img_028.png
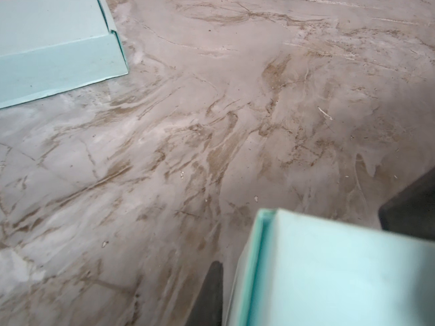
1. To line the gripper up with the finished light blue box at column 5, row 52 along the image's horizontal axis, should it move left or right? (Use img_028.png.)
Left
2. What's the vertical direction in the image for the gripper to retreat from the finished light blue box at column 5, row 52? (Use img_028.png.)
Down
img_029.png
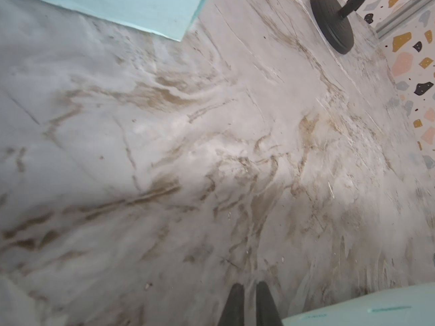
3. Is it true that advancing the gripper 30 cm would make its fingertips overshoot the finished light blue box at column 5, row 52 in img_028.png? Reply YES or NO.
YES
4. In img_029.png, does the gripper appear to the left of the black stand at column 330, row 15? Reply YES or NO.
YES
